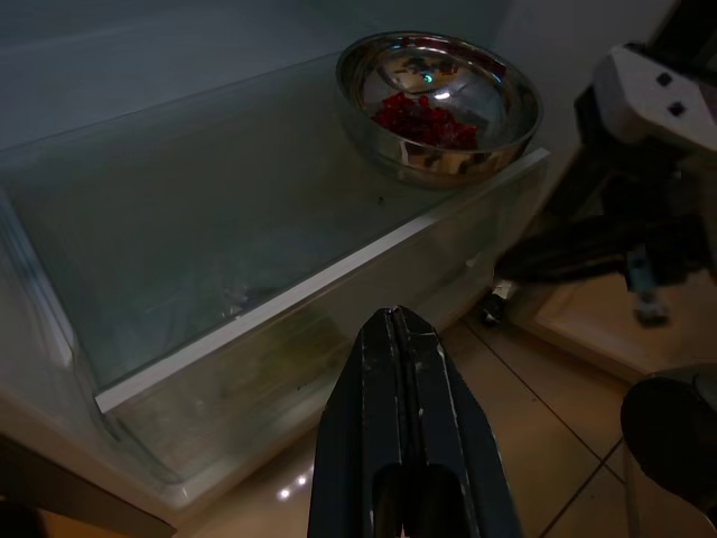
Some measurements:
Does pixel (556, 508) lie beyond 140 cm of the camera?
no
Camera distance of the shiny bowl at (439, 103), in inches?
16.7 in
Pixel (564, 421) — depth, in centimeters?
66.8 cm
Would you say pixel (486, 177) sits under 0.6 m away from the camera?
yes
